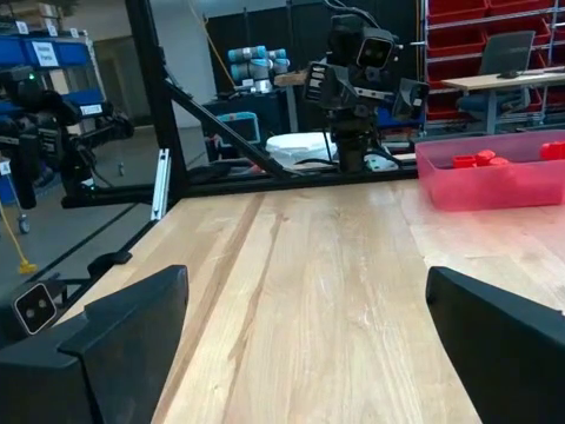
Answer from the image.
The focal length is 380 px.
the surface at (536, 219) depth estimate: 0.508 metres
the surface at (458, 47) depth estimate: 3.774 metres
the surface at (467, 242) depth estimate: 0.476 metres
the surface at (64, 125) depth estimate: 0.795 metres
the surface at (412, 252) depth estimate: 0.468 metres
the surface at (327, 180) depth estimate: 0.747 metres
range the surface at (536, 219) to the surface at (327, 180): 0.352 metres
